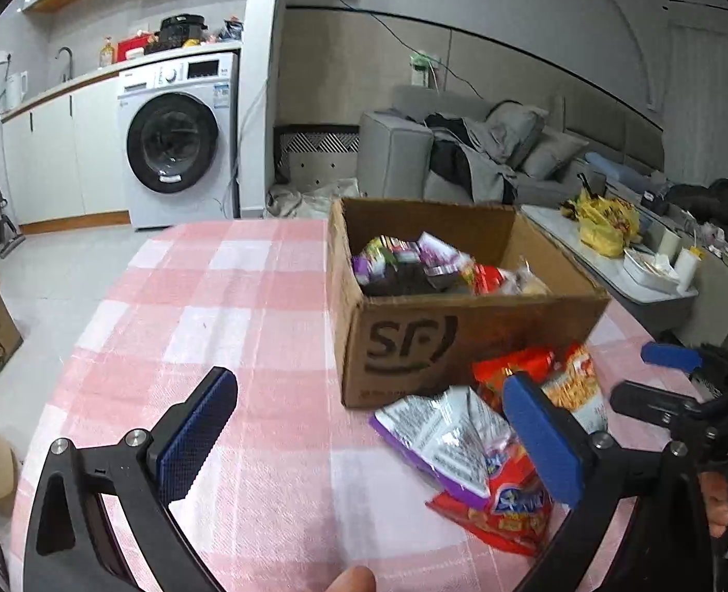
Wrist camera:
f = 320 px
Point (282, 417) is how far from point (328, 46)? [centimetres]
285.9

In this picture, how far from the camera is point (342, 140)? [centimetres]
248.5

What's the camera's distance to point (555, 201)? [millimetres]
1869

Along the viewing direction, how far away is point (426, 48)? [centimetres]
214.5

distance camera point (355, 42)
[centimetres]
207.9

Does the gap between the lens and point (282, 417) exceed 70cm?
Nope

